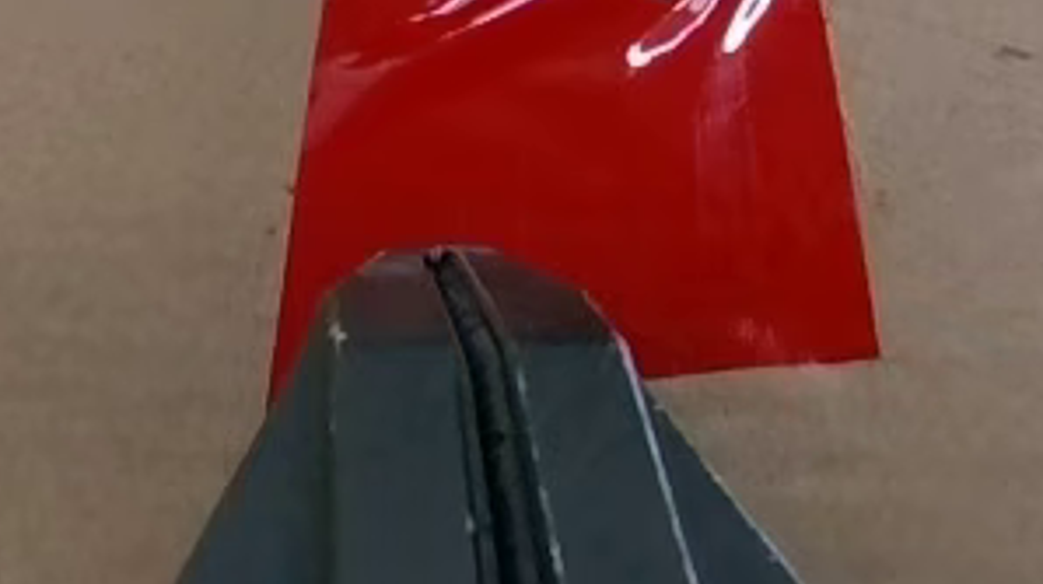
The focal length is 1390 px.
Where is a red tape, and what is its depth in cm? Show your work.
Pixel: (610, 117)
Opposite edges: (300, 167), (845, 151)
Apparent size = sqrt((845 - 300)^2 + (167 - 151)^2) = 545 px
True size ≈ 4.5 cm
Distance = focal length * true size / apparent size = 1390 * 4.5 / 545 = 11.5 cm
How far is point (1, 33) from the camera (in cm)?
13.2
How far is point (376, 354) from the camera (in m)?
0.073
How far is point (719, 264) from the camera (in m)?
0.107
